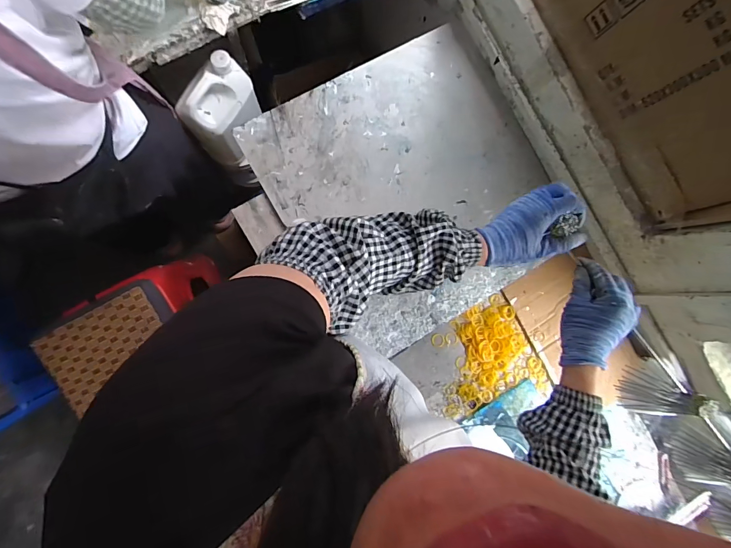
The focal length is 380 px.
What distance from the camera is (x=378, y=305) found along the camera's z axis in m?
0.844

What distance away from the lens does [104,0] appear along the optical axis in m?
0.424

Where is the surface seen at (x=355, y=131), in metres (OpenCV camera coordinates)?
(-0.024, -0.321, 0.844)

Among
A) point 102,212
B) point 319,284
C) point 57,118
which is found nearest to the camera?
point 319,284

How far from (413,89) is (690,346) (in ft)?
2.727

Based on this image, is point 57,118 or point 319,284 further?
point 57,118

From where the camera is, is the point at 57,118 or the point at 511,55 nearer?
the point at 57,118

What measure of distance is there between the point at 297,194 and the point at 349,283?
51.6cm

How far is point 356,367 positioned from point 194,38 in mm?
864

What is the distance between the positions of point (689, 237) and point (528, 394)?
0.460 metres

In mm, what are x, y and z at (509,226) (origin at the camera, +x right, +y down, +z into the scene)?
(191, -64, 505)

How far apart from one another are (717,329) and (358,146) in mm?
815

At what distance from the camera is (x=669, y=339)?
0.858 m

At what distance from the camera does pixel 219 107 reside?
0.911 metres

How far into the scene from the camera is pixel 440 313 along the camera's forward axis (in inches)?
34.05

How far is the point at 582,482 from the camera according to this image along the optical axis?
437mm

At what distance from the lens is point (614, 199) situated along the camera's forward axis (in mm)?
782

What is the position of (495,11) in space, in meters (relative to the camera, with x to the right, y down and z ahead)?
(0.270, -0.547, 0.784)

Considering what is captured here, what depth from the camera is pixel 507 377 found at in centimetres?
90.4

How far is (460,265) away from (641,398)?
0.385m

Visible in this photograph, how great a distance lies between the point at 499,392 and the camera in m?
0.901

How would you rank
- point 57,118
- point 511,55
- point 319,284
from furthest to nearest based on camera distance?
point 511,55 → point 57,118 → point 319,284
